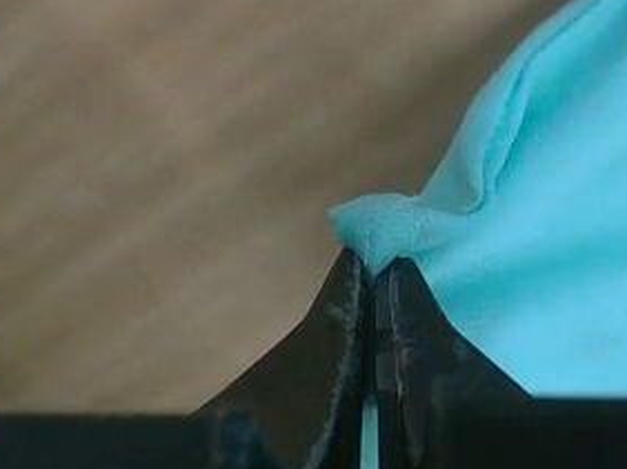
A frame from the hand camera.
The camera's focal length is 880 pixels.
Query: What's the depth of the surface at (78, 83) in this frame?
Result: 18.9 centimeters.
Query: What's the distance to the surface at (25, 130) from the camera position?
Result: 19.4 centimeters.
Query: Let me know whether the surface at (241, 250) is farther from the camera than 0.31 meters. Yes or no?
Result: No.
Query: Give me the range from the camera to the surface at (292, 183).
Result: 18.8 centimeters.
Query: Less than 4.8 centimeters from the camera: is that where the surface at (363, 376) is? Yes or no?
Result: No.
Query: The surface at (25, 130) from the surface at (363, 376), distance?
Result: 12.3 centimeters.
